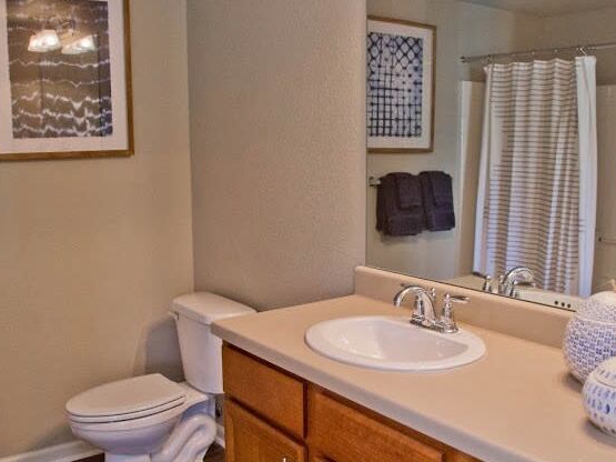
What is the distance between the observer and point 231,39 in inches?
107

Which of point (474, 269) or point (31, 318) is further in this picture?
point (31, 318)

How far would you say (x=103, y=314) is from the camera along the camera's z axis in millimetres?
2929

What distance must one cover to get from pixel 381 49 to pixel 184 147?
116 centimetres

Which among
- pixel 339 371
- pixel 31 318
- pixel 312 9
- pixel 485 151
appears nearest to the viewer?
pixel 339 371

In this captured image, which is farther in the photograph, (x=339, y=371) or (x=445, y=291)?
(x=445, y=291)

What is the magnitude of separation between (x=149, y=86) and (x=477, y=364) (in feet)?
6.41

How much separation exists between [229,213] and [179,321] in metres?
0.48

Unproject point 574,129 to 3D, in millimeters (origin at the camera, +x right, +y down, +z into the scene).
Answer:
(656, -250, 1705)

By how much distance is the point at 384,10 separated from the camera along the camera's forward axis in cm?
220

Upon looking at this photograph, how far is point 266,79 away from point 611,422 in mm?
1752

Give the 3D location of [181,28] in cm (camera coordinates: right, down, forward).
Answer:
(-55, -88, 301)

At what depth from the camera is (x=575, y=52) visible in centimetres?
168

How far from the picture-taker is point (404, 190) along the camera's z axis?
2.23 metres

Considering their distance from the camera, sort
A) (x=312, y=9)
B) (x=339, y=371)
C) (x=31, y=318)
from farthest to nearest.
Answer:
(x=31, y=318), (x=312, y=9), (x=339, y=371)

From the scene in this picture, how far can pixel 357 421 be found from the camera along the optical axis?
152cm

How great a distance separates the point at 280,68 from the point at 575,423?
1637 millimetres

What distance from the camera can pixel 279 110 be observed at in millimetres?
2494

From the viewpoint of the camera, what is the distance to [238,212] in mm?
2767

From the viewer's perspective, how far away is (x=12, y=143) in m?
2.62

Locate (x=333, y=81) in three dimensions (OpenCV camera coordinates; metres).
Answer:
(0.08, -0.49, 2.28)

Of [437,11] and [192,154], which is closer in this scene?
[437,11]

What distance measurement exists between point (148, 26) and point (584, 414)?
91.9 inches
